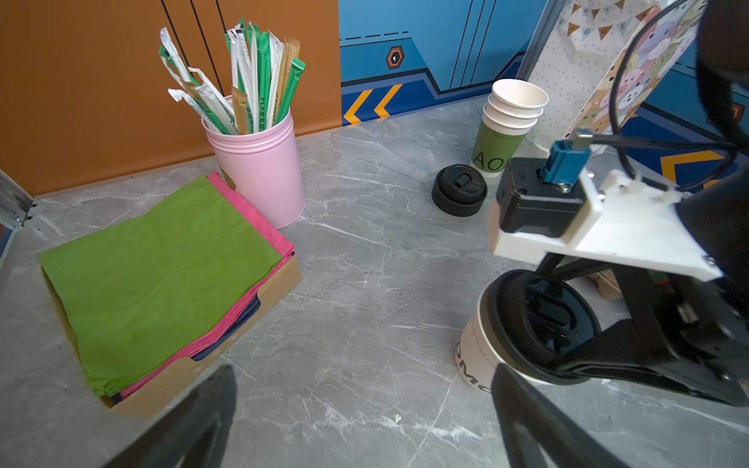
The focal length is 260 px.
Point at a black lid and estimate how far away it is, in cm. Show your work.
Location: (458, 190)
Endpoints: (436, 178), (482, 201)
Apparent size = sqrt((482 - 436)**2 + (201 - 178)**2) = 51 px
Actual size ~ 8.6 cm
Depth = focal length * actual size / apparent size = 260 * 8.6 / 51 = 43.8 cm
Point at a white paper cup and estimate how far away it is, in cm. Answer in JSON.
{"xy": [477, 358], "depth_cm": 25.3}
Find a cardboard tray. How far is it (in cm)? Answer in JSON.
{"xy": [146, 402], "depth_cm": 25.0}
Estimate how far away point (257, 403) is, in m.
0.277
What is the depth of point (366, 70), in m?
0.586
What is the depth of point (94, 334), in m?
0.264
